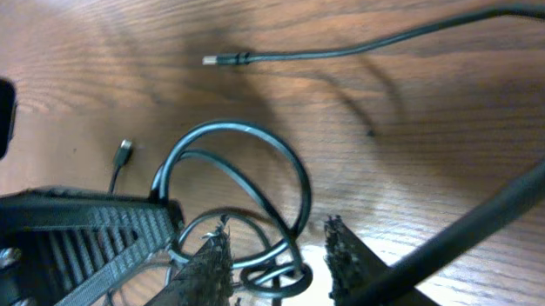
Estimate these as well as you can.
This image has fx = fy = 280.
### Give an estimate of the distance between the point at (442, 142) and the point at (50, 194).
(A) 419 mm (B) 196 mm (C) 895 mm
B

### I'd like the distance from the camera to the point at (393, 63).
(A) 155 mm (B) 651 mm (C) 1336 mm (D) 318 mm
A

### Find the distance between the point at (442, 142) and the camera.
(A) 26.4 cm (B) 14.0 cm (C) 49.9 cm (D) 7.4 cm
B

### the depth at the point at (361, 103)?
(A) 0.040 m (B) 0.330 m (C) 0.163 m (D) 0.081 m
C

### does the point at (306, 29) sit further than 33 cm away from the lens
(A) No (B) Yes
A

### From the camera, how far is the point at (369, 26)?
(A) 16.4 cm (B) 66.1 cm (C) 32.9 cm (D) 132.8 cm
A

